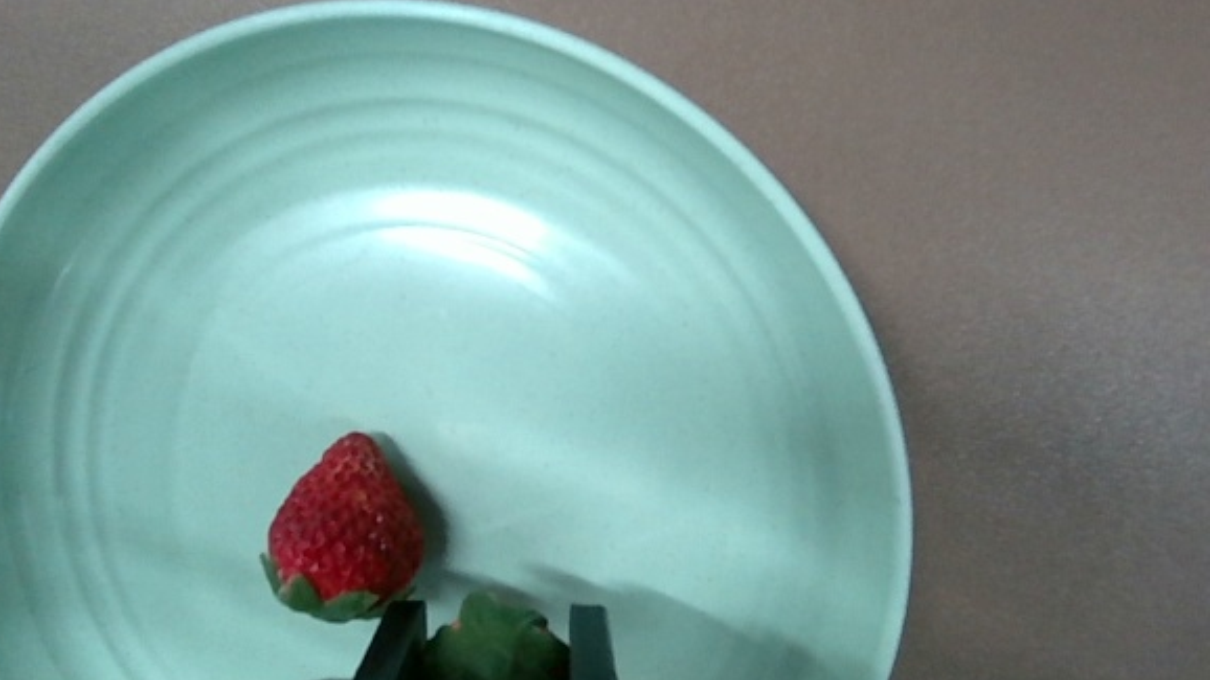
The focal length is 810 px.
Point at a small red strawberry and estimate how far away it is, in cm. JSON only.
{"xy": [346, 538], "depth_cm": 15.7}
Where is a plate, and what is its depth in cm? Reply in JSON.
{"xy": [430, 224], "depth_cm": 16.9}
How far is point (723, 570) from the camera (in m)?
0.169
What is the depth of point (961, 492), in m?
0.165
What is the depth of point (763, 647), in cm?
16.5
